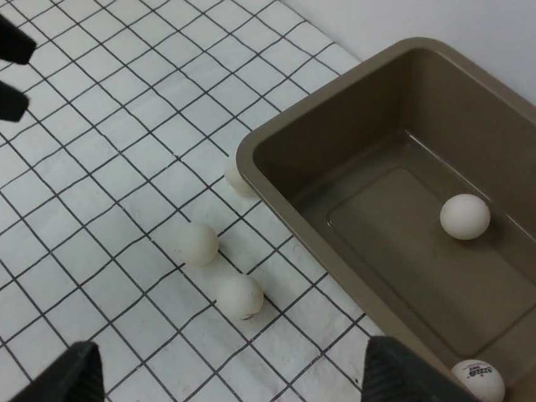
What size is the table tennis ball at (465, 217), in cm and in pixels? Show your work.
True size ≈ 4.1 cm
Edge pixels: (465, 194), (465, 239)
Size in the image = 239 − 194 = 45 px
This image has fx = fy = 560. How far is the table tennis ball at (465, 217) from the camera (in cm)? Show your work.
Depth = focal length × true size / size in the image = 560 × 4.1 / 45 = 51.0 cm
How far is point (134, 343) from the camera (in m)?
0.489
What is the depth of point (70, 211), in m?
0.559
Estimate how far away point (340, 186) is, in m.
0.551
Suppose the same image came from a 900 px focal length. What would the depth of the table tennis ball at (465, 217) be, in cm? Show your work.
Depth = focal length × true size / size in the image = 900 × 4.1 / 45 = 82.0 cm
